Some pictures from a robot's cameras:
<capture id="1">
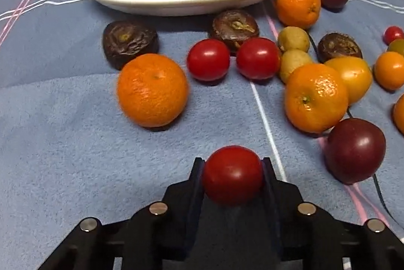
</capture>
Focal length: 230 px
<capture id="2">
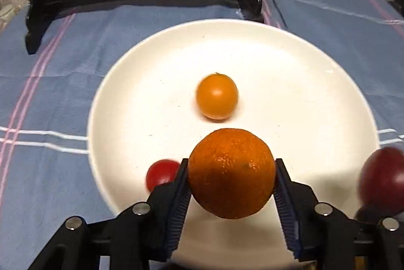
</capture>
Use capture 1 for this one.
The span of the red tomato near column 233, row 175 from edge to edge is 3 cm.
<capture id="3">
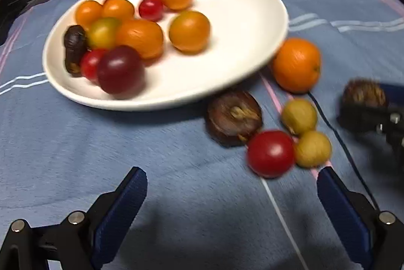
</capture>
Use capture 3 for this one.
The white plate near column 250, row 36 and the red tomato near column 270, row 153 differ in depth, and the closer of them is the red tomato.
